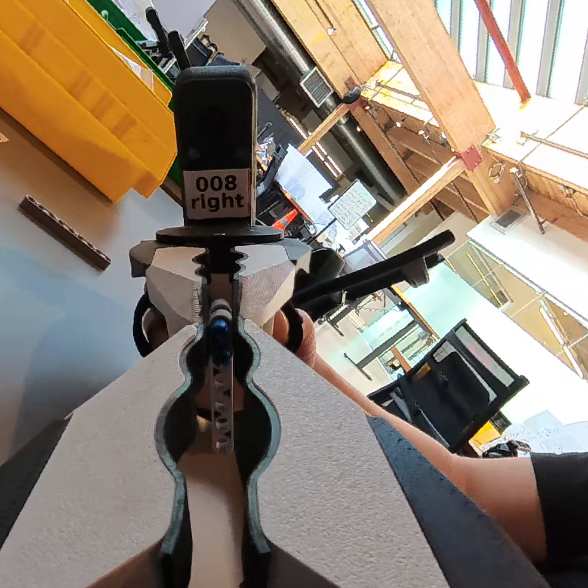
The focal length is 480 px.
Prompt: What's the range from the camera to the dark blue pin at (218,329)?
Response: Looks like 13.8 cm.

Prompt: Which object lies further away from the lens, the thin grey holed beam at (222,408) or point (64,132)?
Response: Point (64,132), it's more distant.

Prompt: Estimate the distance that separates point (151,126) and the dark blue pin at (218,329).
Response: approx 37.0 cm

